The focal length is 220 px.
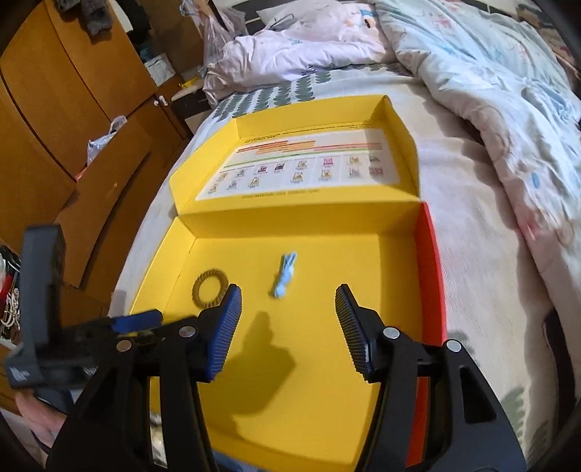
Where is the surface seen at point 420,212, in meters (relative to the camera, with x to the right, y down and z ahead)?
(0.139, -0.022, 0.204)

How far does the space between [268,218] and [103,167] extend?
36.48 inches

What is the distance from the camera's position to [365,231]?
0.823ft

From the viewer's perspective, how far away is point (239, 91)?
0.700 meters

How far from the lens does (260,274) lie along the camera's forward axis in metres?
0.266

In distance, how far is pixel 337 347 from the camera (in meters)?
0.186

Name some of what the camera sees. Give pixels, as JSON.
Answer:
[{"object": "brown spiral hair tie", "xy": [211, 286]}, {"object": "rumpled duvet", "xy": [508, 109]}]

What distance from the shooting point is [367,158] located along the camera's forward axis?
10.77 inches

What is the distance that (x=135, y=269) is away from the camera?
0.346m

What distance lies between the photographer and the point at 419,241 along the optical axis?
0.686 ft

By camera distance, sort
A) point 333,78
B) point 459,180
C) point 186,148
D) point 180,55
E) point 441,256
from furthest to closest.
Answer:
point 180,55 > point 186,148 > point 333,78 > point 459,180 > point 441,256

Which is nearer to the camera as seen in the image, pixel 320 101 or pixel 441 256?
pixel 441 256

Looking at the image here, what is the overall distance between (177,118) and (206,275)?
1.533 meters

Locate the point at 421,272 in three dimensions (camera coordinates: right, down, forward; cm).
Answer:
(13.7, 4.0, 19.8)

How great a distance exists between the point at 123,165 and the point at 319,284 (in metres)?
1.059

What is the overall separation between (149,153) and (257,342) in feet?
3.923

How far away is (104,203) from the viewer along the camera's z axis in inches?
28.63

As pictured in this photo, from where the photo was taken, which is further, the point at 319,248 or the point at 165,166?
the point at 165,166
